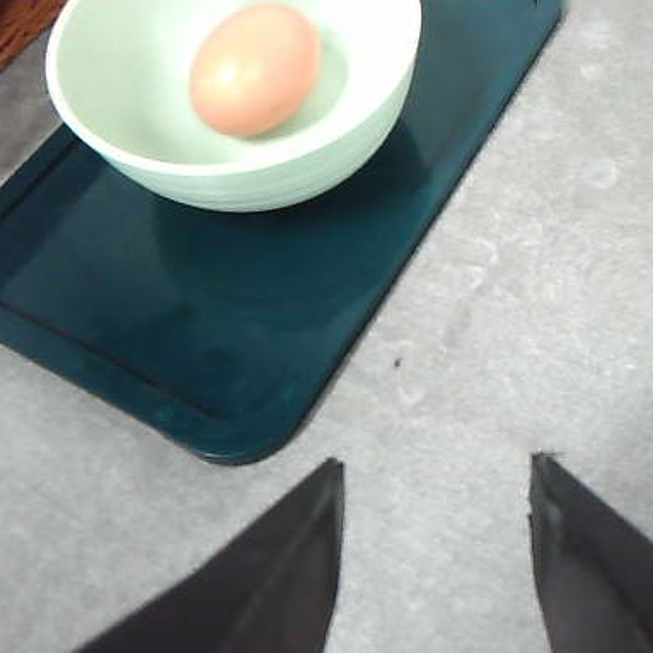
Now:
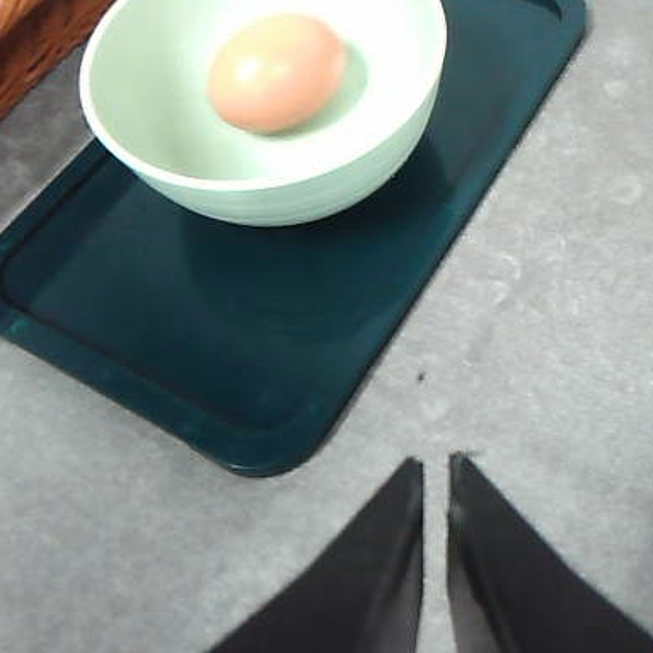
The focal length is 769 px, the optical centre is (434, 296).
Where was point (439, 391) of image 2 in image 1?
[415, 377]
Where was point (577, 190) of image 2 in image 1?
[553, 174]
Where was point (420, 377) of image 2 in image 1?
[396, 363]
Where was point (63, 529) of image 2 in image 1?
[35, 520]
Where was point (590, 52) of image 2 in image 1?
[566, 36]
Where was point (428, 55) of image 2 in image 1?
[403, 38]
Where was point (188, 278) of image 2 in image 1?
[160, 265]
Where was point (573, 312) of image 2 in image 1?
[550, 297]
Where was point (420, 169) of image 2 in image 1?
[394, 155]
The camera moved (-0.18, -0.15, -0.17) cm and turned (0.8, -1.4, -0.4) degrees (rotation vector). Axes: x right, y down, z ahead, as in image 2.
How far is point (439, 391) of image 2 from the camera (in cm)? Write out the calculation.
Match in image 1: (415, 377)
Lens distortion: small
Without the rotation = (415, 377) rotated by (-0.8, 1.4, 0.4) degrees = (433, 388)
Shift in x = 433 − 439 = -6 px, too small to triangulate
Estimated depth ≈ 27.7 cm
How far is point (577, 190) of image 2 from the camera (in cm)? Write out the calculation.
Match in image 1: (553, 174)
Lens distortion: small
Without the rotation = (553, 174) rotated by (-0.8, 1.4, 0.4) degrees = (573, 185)
Shift in y = 185 − 190 = -5 px, too small to triangulate
Estimated depth ≈ 31.7 cm
